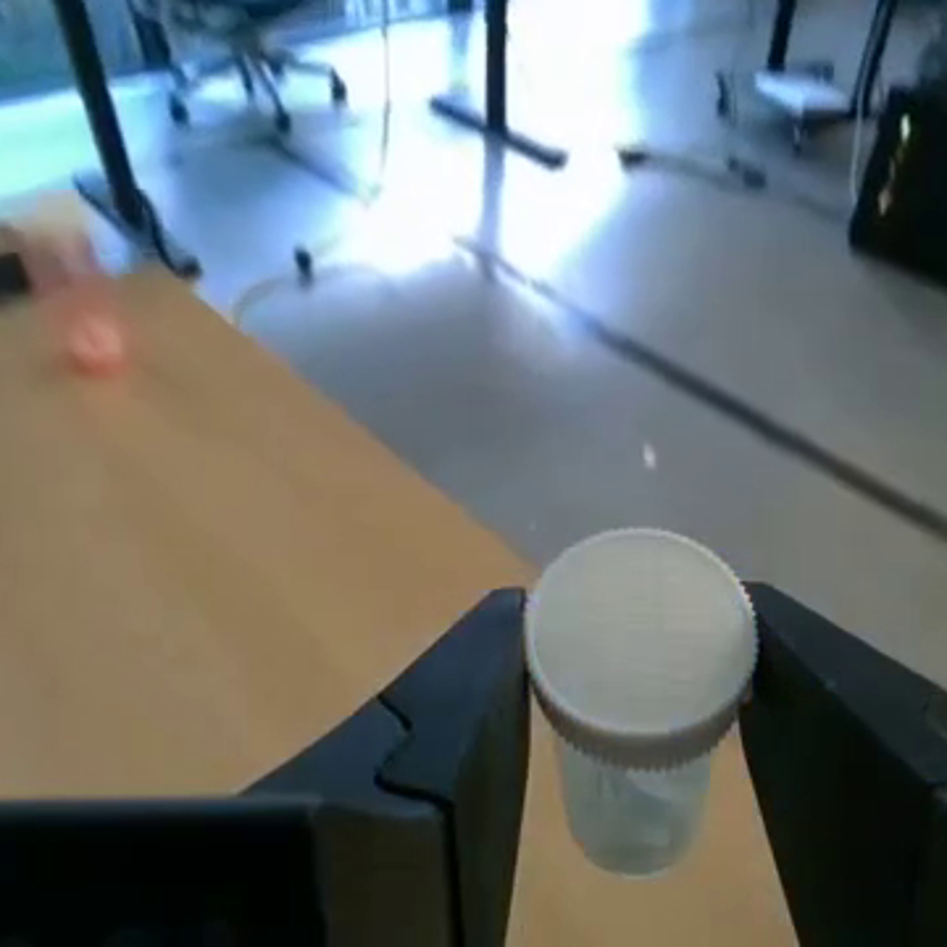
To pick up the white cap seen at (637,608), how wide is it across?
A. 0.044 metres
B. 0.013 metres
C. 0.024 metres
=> C
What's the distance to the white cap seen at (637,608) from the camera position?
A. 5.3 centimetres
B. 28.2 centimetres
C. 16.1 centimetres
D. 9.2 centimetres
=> D
